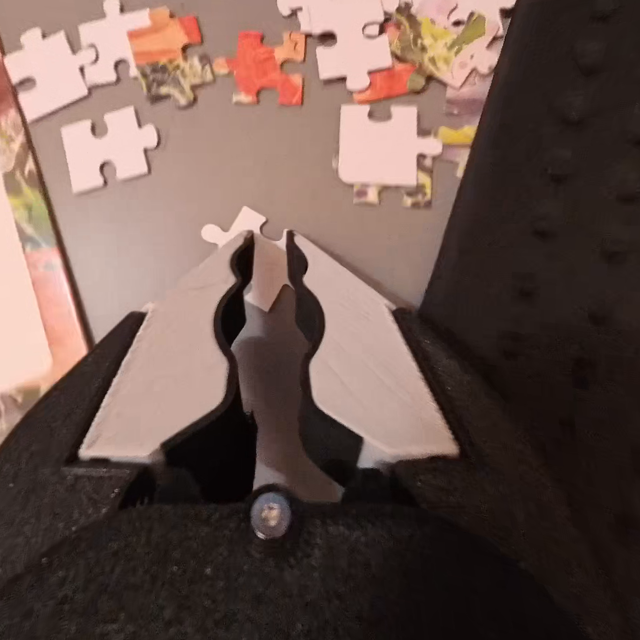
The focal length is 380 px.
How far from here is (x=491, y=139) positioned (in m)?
0.146

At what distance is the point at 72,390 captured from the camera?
0.233ft

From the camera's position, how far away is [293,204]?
15.3 centimetres

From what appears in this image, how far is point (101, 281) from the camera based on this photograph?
148 millimetres

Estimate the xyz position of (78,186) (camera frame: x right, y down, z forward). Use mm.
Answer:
(-106, -59, 146)

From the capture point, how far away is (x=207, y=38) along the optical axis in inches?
5.86

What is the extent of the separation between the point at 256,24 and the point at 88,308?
145 mm

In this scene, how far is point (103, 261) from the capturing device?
0.148 meters

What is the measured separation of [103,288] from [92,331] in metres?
0.018

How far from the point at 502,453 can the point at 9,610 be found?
7.2cm

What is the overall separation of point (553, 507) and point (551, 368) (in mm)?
87

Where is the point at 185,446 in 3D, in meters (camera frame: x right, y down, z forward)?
(-0.024, 0.021, 0.066)

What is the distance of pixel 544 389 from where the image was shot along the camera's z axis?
5.51 inches

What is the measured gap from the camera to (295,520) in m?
0.055

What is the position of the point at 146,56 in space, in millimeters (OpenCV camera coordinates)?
(-78, -119, 147)

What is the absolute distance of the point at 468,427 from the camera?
2.92 inches

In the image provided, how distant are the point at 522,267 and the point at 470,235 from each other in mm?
20
